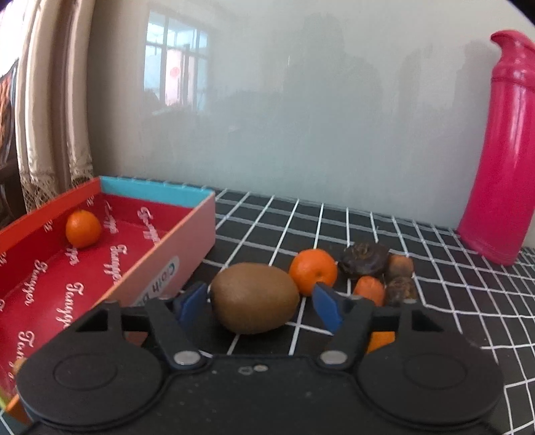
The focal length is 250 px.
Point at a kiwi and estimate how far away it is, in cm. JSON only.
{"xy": [253, 298], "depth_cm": 14.8}
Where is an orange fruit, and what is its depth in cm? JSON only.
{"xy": [84, 228], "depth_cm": 20.9}
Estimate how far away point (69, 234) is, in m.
0.205
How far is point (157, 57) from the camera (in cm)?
36.5
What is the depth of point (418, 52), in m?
0.259
